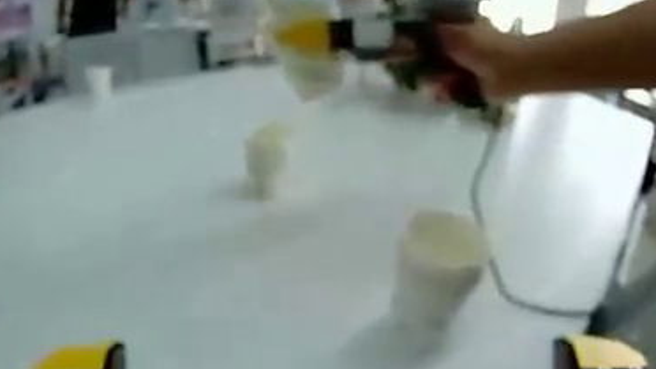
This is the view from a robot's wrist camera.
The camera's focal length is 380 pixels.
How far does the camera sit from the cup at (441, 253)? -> 10.5 in
